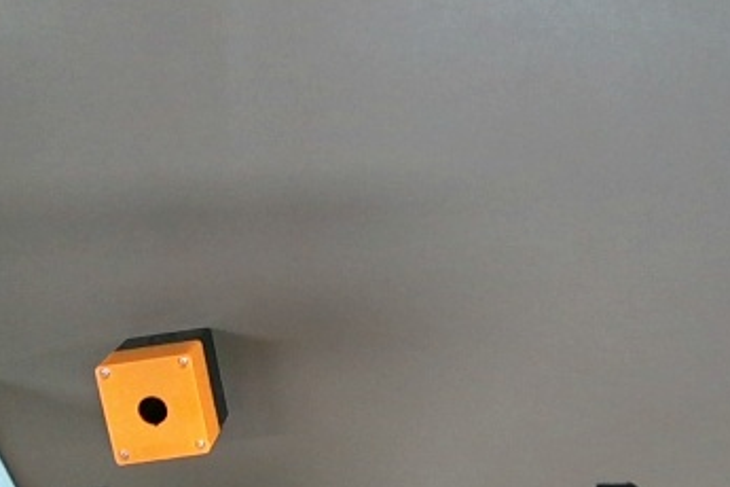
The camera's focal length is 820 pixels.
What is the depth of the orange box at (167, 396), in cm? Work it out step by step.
True span ≈ 8.5 cm
Endpoints: (104, 409), (220, 386)
Span in pixels = √((220 - 104)² + (409 - 386)²) = 118 px
Depth = focal length · true span / span in pixels = 820 · 8.5 / 118 = 59.1 cm
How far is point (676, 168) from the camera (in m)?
0.626
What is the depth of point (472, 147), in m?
0.625
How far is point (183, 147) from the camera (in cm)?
62.8
